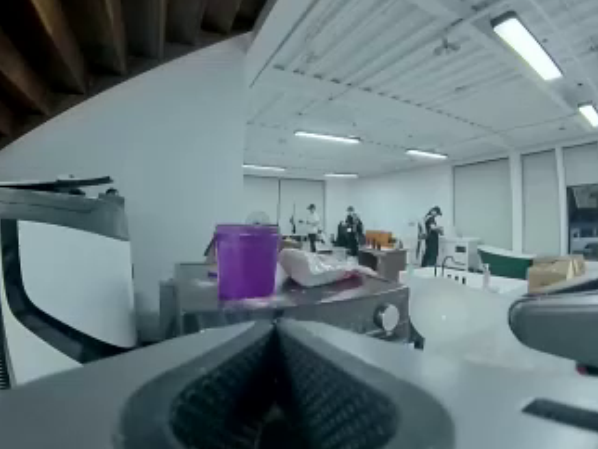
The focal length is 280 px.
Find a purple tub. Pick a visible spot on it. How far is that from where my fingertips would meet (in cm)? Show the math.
Where the fingertips would meet: pixel (286, 314), depth ≈ 11.0 cm
Purple tub: pixel (247, 262), depth ≈ 61.8 cm
Forward = object depth − fingertip depth = 61.8 − 11.0 = 50.8 cm
Right of the fingertips ≈ -5.1 cm
Down from the fingertips ≈ 11.9 cm
Straight-line distance = √(forward² + right² + down²) = √(50.8² + (-5.1)² + 11.9²) = 52.4 cm
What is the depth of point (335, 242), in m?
5.496
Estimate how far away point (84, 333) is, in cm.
53.2
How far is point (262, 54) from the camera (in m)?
2.208
